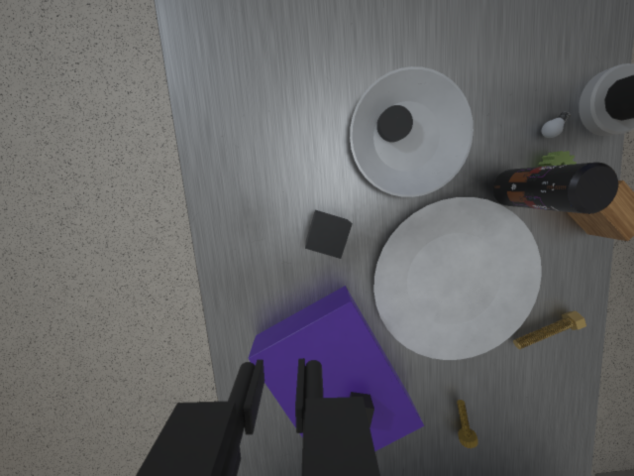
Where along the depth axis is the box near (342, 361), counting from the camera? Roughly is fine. The depth is 404 mm.
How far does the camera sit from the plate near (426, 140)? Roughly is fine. Looks like 414 mm.
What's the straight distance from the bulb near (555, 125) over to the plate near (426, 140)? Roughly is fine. Just about 170 mm.
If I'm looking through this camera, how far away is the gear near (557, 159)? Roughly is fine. The gear near (557, 159) sits about 409 mm away.
